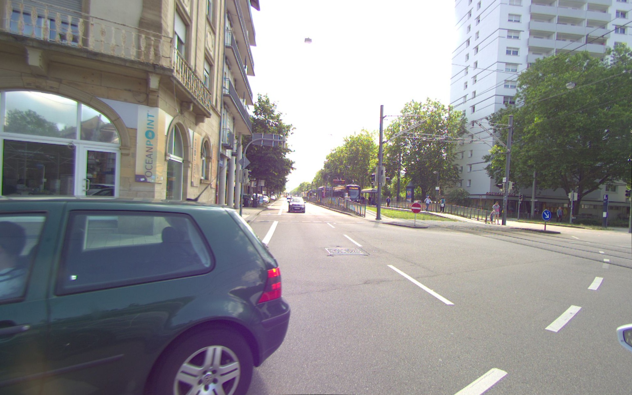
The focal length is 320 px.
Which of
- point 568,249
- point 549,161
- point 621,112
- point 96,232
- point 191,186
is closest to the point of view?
point 96,232

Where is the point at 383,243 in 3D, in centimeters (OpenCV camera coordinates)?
(217, 140, 1086)

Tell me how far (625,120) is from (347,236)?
3803cm

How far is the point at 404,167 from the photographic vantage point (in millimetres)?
67816

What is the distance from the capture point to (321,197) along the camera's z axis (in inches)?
2182

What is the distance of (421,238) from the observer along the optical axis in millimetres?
12357

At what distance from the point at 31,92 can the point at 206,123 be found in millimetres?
7783

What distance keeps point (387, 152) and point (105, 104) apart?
2449 inches

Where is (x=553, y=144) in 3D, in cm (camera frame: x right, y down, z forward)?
(2760, -624, 3800)

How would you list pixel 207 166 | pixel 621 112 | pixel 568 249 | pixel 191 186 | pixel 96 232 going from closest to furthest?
pixel 96 232 < pixel 568 249 < pixel 191 186 < pixel 207 166 < pixel 621 112

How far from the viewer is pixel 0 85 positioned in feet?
27.0

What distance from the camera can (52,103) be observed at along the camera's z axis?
882 centimetres

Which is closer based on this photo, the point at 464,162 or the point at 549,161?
the point at 549,161

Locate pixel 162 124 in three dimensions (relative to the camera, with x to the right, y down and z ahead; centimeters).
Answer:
(-503, -234, 1045)

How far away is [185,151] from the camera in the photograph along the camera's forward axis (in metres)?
13.1

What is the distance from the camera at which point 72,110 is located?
9.05 meters

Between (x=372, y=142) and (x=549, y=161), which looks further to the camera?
(x=372, y=142)

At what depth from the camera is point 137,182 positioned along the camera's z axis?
9.71 meters

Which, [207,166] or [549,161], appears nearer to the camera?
[207,166]

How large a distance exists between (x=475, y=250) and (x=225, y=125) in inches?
706

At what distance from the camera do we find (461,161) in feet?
214

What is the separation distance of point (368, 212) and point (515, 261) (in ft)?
64.8

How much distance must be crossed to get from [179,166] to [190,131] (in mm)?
1497
